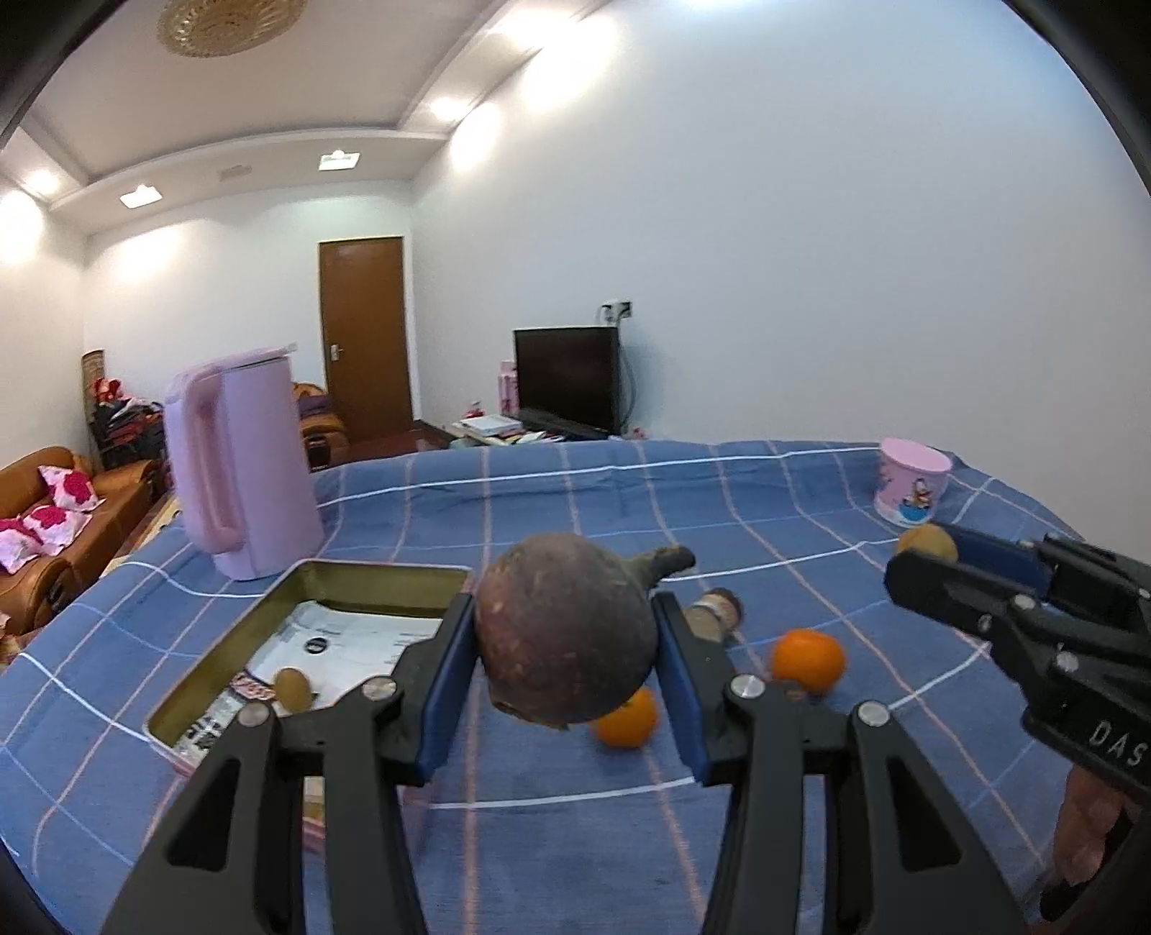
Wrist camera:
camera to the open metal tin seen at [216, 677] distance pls Maybe 19.0 centimeters.
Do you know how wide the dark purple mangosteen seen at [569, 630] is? 4.2 centimeters
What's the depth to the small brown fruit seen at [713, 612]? Roughly 26.1 centimeters.
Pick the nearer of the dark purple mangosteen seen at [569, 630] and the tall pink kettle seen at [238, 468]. the dark purple mangosteen
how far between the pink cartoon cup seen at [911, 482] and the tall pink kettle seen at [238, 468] I get 69.9 centimeters.
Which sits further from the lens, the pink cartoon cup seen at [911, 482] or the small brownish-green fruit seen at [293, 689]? The pink cartoon cup is the more distant one.
